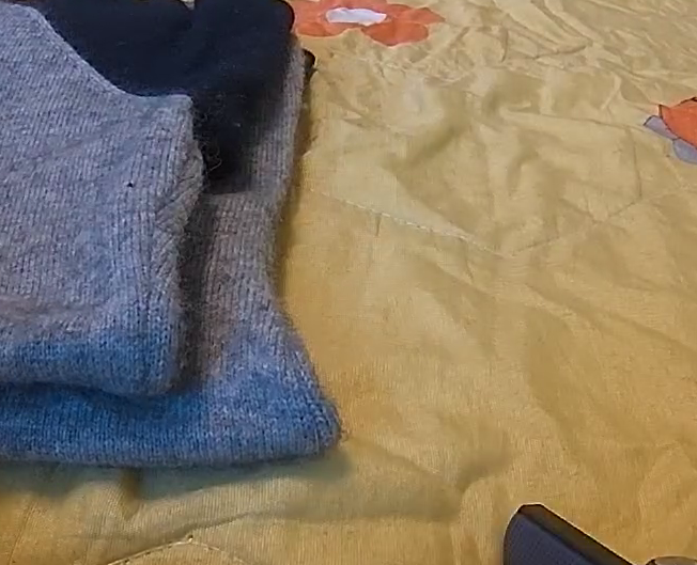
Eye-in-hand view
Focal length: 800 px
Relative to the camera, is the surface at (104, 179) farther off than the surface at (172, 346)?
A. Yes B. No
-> A. Yes
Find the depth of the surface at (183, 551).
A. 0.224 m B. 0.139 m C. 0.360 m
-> B. 0.139 m
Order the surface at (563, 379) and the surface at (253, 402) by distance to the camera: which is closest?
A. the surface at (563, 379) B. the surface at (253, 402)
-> B. the surface at (253, 402)
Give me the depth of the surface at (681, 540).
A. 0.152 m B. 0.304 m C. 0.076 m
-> A. 0.152 m
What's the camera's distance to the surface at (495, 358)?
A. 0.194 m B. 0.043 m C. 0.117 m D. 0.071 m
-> A. 0.194 m
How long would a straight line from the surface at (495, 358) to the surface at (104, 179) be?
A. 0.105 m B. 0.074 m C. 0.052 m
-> A. 0.105 m
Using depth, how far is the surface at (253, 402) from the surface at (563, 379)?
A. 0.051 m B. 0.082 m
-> B. 0.082 m
